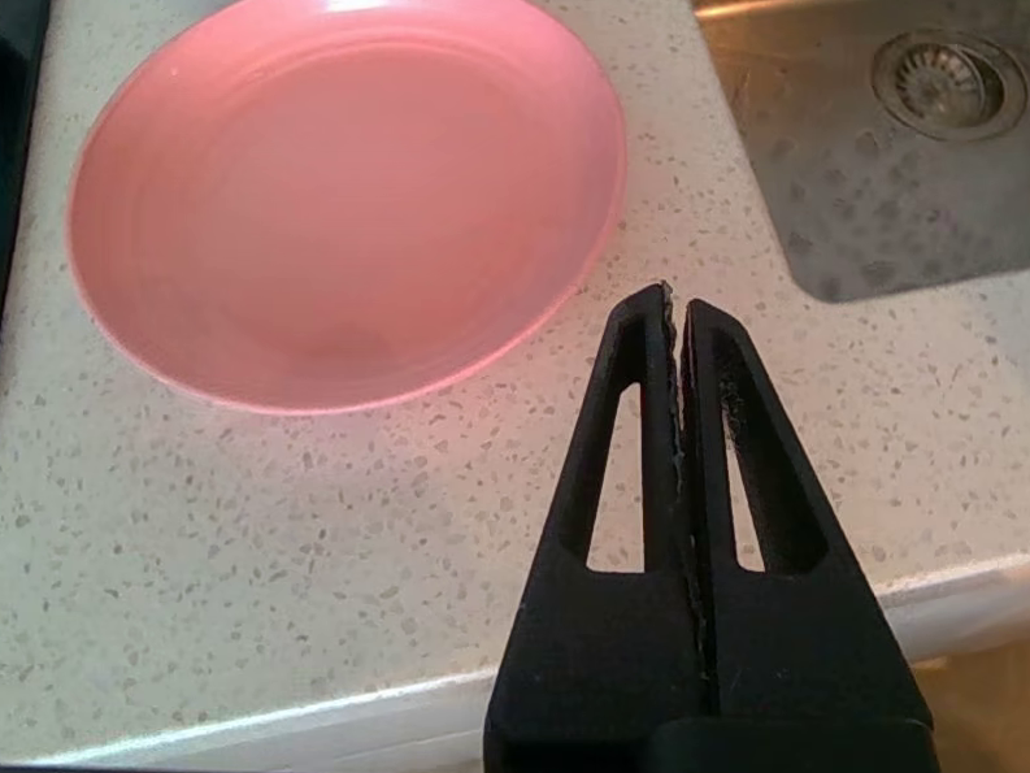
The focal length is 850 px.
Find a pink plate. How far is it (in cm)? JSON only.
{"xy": [343, 183], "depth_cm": 34.7}
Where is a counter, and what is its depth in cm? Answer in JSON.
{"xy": [272, 555], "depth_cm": 27.4}
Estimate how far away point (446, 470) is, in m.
0.288
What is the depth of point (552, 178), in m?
0.326
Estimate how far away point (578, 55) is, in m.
0.330
